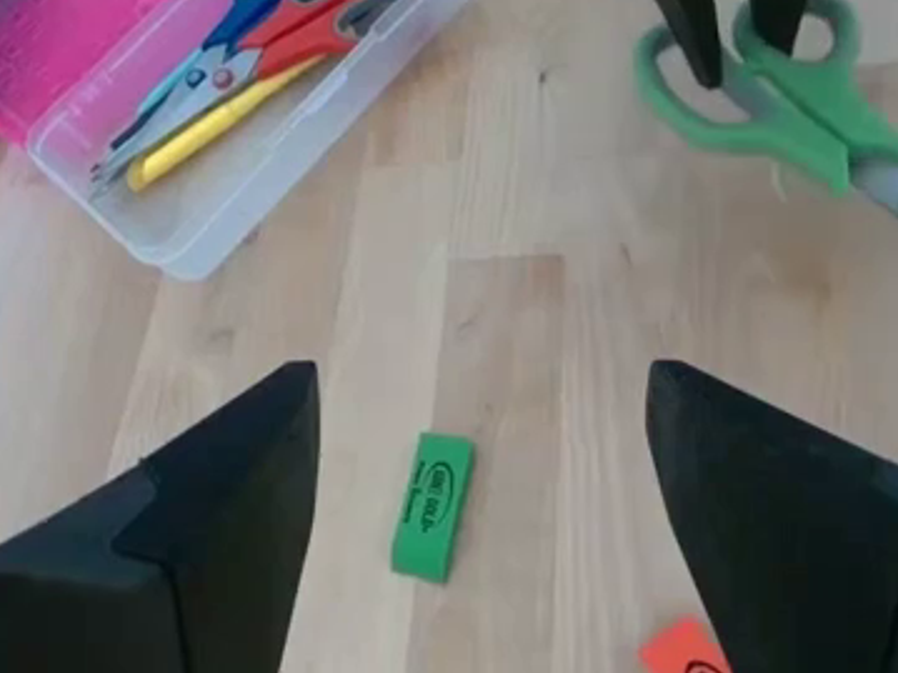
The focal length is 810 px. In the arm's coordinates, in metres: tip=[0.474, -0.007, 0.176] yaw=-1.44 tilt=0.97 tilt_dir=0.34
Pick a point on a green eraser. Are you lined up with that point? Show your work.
Green eraser: pixel (433, 509)
Spot straight below the gripper: (615, 626)
Gap right in the picture ≈ -0.055 m
Gap up in the picture ≈ 0.040 m
Picture right, in the arm's axes = (cos(yaw), sin(yaw)) = (cos(-1.44), sin(-1.44)) = (0.130, -0.991)
Picture up, in the arm's axes = (-sin(yaw), cos(yaw)) = (0.991, 0.130)
Move = gap right × picture right + gap up × picture up = -0.055 × (0.130, -0.991) + 0.040 × (0.991, 0.130) = (0.032, 0.060) m
Target = tip + move = (0.474, -0.007) + (0.032, 0.060) = (0.506, 0.053) m
Distance to move = √(0.032² + 0.060²) = 0.068 m
Lined up (within 0.02 m)? 0.068 ≥ 0.02, so no
